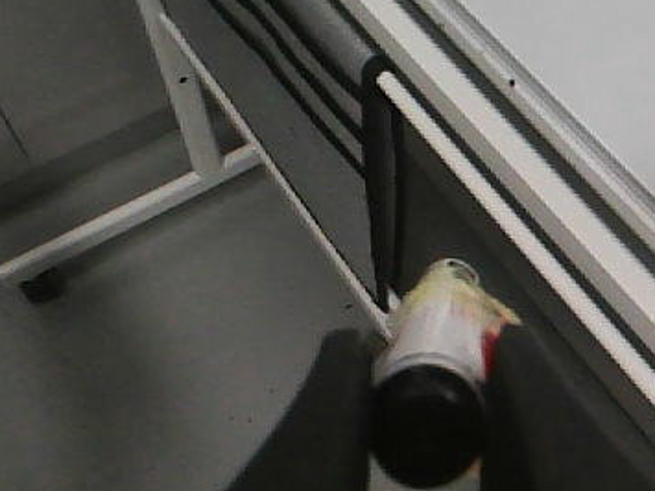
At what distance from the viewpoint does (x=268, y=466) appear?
8.4 cm

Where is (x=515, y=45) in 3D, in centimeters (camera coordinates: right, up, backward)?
(7.1, 7.6, -33.5)

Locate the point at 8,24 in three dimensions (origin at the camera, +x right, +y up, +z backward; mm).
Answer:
(-358, 251, -1056)

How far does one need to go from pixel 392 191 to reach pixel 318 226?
0.636 feet

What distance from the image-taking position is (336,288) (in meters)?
1.28

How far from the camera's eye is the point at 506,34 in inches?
13.21

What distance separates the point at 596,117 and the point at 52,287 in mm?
1102

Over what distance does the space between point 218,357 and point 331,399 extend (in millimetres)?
1162

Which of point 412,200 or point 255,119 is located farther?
point 255,119

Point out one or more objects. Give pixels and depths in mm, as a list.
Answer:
- caster (45, 287): 1303 mm

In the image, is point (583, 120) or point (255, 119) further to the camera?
point (255, 119)

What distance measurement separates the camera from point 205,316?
127.2 cm

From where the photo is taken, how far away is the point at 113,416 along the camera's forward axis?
1.21 meters

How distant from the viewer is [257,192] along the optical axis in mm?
1365

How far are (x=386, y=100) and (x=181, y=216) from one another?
878 millimetres

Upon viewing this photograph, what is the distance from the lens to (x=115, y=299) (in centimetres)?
129.6

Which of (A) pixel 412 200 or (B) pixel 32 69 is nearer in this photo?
(A) pixel 412 200

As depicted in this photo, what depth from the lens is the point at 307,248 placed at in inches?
51.67
